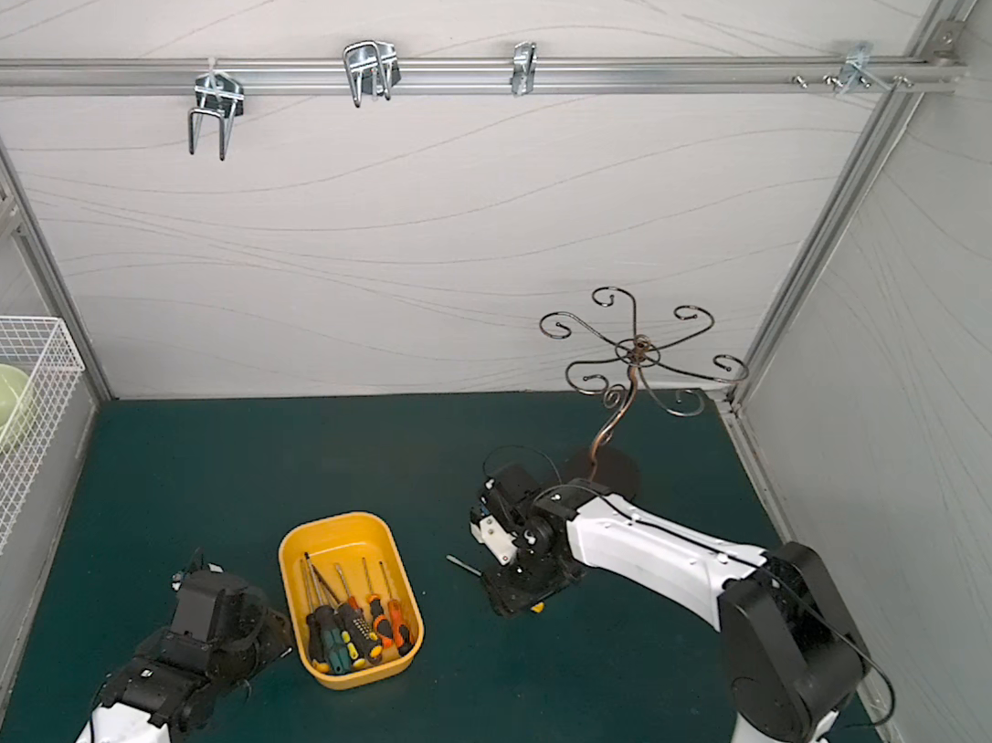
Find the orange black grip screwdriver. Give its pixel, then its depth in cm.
(400, 635), 90.6 cm
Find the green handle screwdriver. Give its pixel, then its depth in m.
(327, 624), 0.909 m
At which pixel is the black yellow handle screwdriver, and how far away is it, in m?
(317, 617), 0.920 m
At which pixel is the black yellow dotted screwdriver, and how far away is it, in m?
(361, 632), 0.890 m
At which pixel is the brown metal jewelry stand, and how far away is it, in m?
(606, 381), 0.788 m
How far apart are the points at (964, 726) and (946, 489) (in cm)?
28.1
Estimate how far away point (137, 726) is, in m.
0.546
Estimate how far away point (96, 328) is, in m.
1.139
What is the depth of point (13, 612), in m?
0.973
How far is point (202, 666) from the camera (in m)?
0.627
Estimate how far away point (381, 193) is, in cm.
96.7
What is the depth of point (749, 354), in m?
1.194
